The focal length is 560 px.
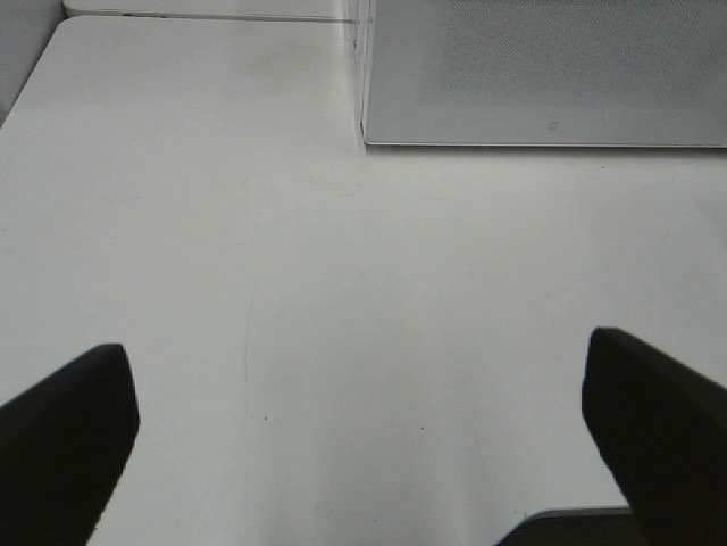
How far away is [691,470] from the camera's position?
0.289 ft

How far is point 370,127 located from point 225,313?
219mm

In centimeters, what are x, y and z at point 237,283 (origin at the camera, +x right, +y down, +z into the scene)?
(-9.7, 2.8, 44.3)

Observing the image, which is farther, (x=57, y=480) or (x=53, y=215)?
(x=53, y=215)

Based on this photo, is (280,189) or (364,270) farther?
(280,189)

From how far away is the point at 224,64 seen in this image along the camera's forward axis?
25.42 inches

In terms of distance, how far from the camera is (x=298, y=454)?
1.171 ft

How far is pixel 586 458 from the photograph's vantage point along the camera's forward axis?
1.188 ft

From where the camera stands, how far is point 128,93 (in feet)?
1.98

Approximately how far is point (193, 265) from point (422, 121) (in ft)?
0.79

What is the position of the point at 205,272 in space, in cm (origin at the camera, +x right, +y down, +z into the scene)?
(-12.5, 1.9, 44.9)

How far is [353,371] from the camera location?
39.6cm

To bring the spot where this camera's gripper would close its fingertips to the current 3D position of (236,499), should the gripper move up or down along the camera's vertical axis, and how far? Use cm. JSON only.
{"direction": "down", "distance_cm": 11.8}

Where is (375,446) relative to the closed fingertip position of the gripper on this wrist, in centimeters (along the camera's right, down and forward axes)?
(0.9, 9.6, 24.1)

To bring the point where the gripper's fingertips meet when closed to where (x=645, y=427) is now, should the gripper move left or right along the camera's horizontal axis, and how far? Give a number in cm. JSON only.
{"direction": "right", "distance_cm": 5.0}

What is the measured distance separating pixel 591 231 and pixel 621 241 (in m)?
0.03

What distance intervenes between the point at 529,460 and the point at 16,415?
0.33 metres

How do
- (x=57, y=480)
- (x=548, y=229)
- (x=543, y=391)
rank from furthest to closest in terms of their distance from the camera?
(x=548, y=229) → (x=543, y=391) → (x=57, y=480)

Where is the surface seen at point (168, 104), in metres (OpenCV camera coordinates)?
(-0.202, -0.151, 0.592)

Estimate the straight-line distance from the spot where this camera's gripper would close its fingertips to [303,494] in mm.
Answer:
252

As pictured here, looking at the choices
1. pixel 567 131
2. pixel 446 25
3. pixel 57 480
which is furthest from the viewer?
pixel 567 131

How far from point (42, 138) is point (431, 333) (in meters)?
0.42

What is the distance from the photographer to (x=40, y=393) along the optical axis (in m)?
0.10

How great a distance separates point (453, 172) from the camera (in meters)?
0.54

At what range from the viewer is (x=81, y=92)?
601 mm

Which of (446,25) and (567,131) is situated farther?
(567,131)
